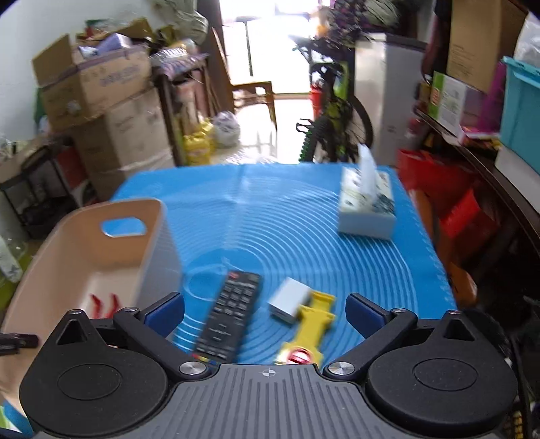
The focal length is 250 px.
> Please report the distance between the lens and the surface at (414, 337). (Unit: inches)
~3.1 in
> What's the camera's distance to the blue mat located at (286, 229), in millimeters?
~415 mm
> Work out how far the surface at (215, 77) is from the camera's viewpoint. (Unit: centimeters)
~169.9 cm
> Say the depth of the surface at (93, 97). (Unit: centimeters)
~63.3 cm
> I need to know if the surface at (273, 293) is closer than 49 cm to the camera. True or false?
true
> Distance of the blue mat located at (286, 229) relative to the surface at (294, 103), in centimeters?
~269.5 cm
